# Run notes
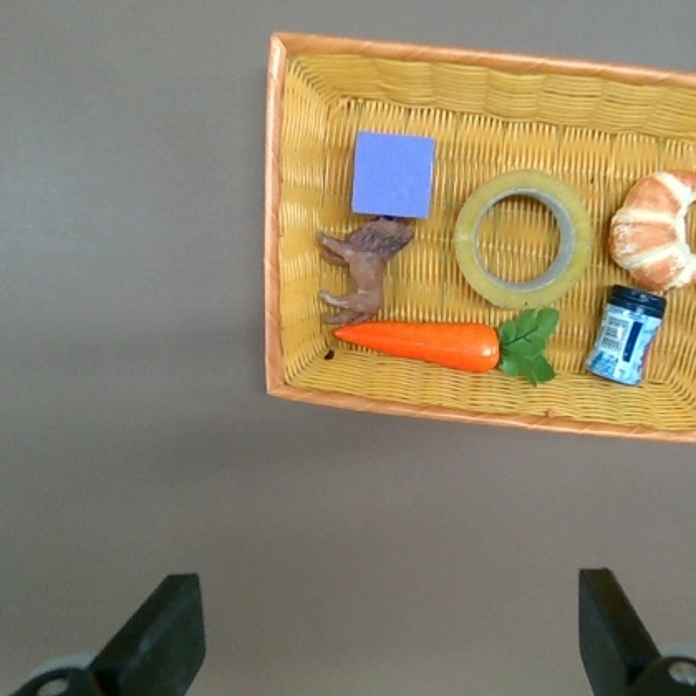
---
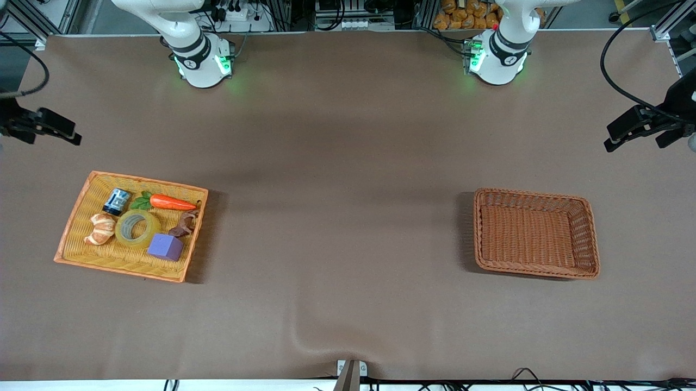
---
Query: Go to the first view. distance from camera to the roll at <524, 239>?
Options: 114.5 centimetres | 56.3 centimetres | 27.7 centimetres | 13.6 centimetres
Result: 56.3 centimetres
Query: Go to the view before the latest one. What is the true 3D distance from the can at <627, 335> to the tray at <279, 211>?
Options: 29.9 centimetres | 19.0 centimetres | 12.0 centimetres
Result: 29.9 centimetres
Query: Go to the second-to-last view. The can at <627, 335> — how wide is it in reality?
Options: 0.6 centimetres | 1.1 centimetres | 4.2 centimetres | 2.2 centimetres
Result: 4.2 centimetres
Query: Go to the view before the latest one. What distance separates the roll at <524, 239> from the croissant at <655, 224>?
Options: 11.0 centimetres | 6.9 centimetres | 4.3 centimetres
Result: 11.0 centimetres
